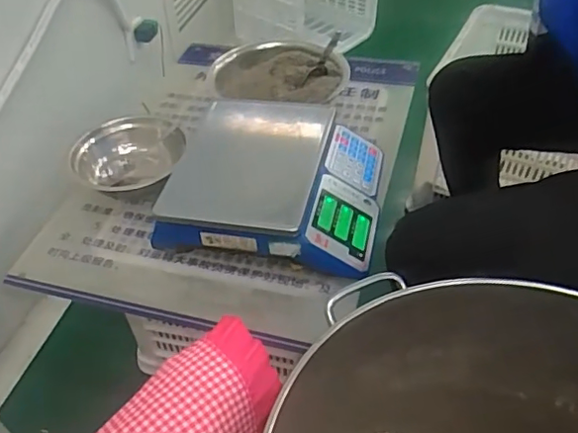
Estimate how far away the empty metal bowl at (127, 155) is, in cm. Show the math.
Endpoints: (69, 160), (186, 142)
Physical span ≈ 21.6 cm
Span in the image = sqrt((186 - 69)^2 + (160 - 142)^2) = 118 px
Focal length ≈ 550 px
Distance = focal length * physical span / span in the image = 550 * 21.6 / 118 = 100.7 cm
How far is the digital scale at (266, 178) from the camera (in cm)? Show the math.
Endpoints: (161, 191), (377, 225)
Physical span ≈ 35.3 cm
Span in the image = sqrt((377 - 161)^2 + (225 - 191)^2) = 219 px
Distance = focal length * physical span / span in the image = 550 * 35.3 / 219 = 88.7 cm
